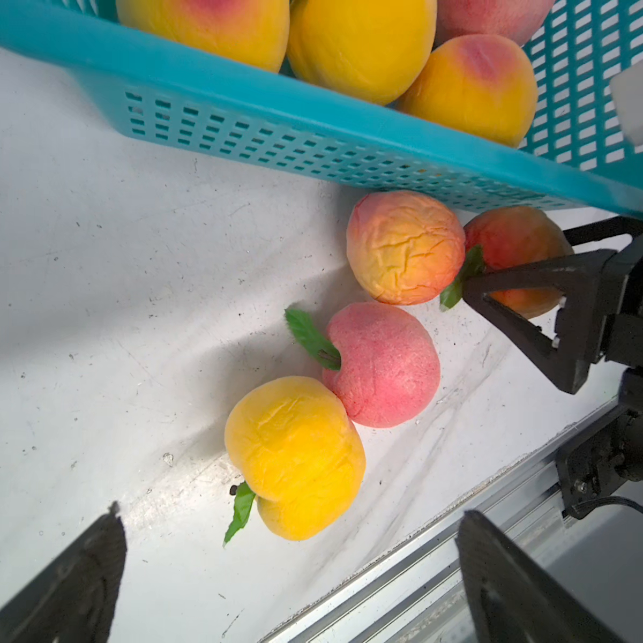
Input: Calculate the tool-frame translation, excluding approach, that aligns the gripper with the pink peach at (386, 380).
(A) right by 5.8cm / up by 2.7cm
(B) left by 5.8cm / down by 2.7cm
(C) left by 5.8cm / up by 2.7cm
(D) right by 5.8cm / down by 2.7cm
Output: D
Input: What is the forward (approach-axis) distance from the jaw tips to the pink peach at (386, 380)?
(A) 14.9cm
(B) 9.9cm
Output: B
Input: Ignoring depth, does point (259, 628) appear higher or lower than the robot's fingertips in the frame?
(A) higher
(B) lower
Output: B
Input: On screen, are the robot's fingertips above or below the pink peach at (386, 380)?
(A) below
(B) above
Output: A
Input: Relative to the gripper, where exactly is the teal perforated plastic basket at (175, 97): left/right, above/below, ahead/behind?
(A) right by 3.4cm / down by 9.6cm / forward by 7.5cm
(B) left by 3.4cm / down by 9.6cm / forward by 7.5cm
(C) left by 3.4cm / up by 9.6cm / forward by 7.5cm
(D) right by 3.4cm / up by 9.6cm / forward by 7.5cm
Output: C
